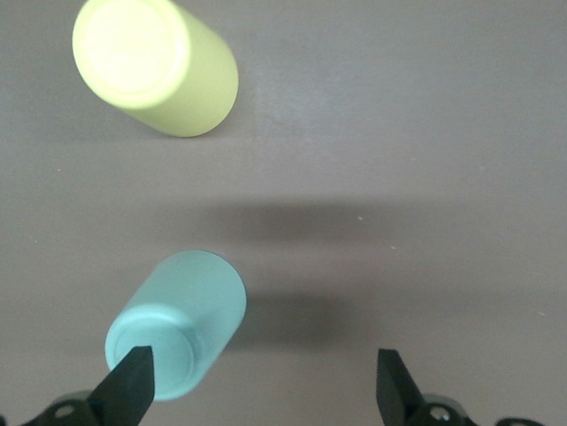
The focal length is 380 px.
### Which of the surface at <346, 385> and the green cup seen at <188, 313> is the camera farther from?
The surface at <346, 385>

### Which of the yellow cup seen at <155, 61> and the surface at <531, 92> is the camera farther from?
The surface at <531, 92>

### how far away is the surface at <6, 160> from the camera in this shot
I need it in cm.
27.3 centimeters

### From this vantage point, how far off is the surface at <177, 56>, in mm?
178 millimeters

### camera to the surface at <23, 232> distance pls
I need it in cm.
28.1 centimeters

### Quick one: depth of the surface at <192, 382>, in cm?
20.0 centimeters

